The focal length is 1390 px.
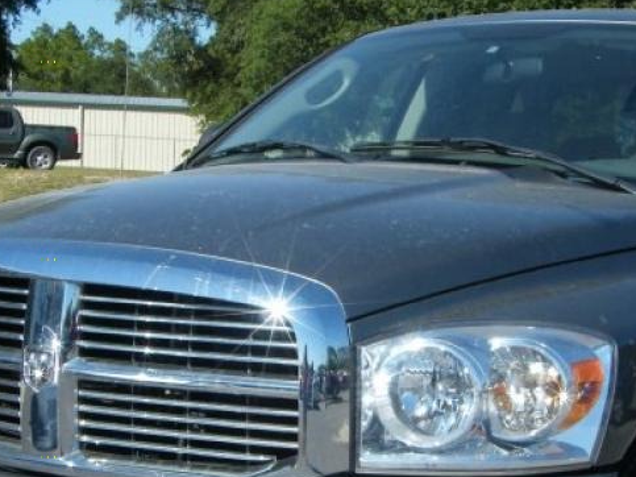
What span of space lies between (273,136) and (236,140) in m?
0.15

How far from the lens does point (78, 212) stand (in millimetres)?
3239

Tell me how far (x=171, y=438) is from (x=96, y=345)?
25cm

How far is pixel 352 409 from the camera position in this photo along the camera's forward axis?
8.75 ft

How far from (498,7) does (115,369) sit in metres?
27.1

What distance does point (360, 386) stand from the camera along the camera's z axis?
8.79 feet

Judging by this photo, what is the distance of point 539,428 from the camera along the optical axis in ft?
8.85

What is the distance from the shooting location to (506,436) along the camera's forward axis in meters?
2.68

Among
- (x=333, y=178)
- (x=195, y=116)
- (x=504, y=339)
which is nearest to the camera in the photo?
(x=504, y=339)

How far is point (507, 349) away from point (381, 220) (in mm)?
504

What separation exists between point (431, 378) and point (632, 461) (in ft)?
1.83

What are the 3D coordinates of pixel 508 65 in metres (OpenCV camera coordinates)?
(0.58, -0.53, 4.27)

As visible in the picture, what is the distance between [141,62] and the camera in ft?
220

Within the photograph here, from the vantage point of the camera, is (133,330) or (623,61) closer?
(133,330)

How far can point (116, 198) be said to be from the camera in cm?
336

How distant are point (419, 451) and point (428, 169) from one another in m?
1.22

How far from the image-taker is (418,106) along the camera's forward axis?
4.32 metres

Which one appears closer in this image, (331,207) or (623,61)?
(331,207)

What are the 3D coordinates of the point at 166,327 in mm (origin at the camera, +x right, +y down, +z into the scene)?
(-301, 178, 2824)

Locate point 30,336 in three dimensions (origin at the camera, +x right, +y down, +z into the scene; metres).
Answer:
(-0.59, 0.20, 2.94)

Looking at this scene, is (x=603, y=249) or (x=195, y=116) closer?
(x=603, y=249)

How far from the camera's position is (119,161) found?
60223 millimetres

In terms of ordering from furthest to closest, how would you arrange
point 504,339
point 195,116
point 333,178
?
point 195,116
point 333,178
point 504,339
